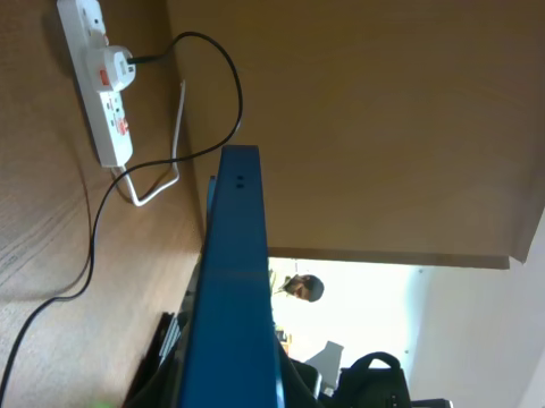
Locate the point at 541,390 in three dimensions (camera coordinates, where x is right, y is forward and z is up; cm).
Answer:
(233.6, 343.8, -163.6)

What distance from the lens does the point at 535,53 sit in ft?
2.348

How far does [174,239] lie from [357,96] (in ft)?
1.592

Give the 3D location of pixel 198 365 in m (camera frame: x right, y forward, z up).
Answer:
(-0.014, 0.067, -0.030)

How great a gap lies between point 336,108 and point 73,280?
24.00 inches

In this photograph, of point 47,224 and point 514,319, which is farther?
point 514,319

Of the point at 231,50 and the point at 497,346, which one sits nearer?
the point at 231,50

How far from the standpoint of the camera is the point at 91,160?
455 millimetres

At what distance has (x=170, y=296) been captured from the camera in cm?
73.8

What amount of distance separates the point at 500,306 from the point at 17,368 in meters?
3.542

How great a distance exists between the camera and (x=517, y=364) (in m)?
3.355

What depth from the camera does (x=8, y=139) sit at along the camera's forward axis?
31.5cm

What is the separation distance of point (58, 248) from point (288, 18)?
0.603 meters

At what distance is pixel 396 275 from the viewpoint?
10.298 feet

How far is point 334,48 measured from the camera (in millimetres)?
745

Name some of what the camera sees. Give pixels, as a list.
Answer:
- phone (234, 283)

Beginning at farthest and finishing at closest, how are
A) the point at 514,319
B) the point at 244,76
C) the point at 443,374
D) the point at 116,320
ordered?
the point at 443,374 → the point at 514,319 → the point at 244,76 → the point at 116,320

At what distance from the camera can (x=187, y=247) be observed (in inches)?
33.89
